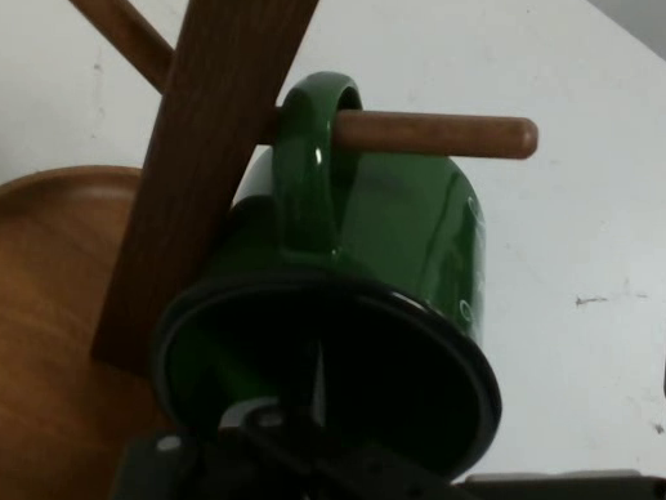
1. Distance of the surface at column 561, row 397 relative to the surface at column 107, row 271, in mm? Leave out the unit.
211
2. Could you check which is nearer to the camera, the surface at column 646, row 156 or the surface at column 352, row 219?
surface at column 352, row 219
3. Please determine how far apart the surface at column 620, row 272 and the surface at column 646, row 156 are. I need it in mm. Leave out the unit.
112
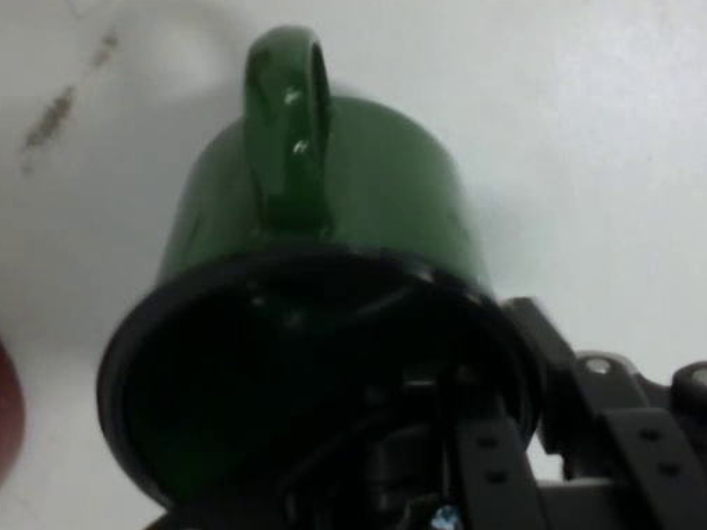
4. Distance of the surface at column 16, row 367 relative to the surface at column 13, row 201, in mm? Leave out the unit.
52
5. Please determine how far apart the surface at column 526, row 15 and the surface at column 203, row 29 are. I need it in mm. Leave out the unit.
88
